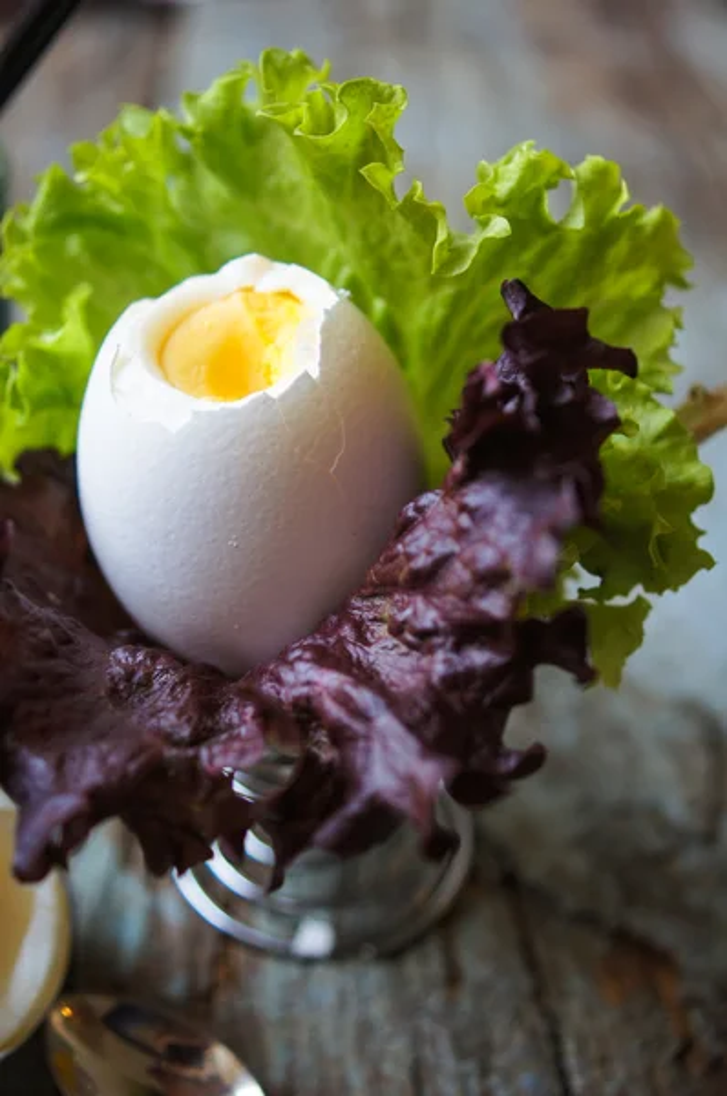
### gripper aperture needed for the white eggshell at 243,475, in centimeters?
4.3 centimetres

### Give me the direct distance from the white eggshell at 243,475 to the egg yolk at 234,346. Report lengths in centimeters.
1.9 centimetres

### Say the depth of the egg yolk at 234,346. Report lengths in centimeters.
21.2 centimetres

